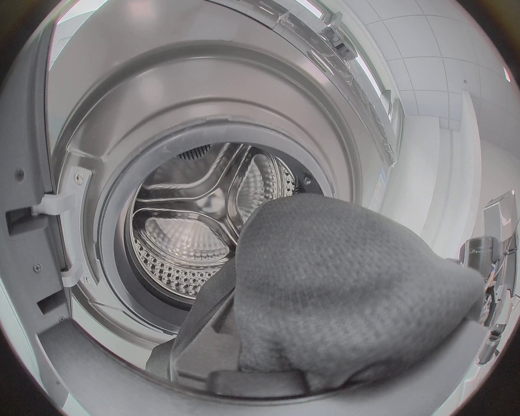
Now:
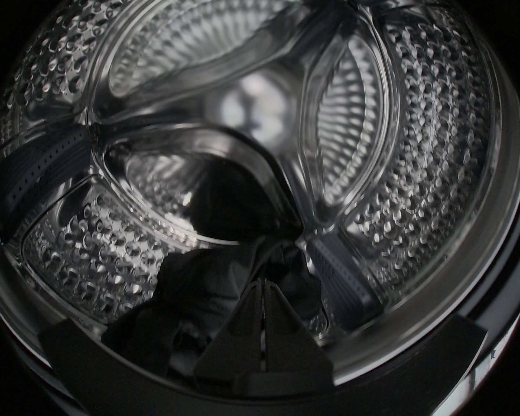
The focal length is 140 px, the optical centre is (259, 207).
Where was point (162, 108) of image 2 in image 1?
[173, 201]
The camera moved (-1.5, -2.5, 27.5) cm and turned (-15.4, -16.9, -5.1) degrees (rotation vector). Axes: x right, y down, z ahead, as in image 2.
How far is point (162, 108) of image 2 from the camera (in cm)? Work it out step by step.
In image 1: (173, 201)
Lens distortion: too large to triangulate
Depth by eye ≈ 11.7 cm
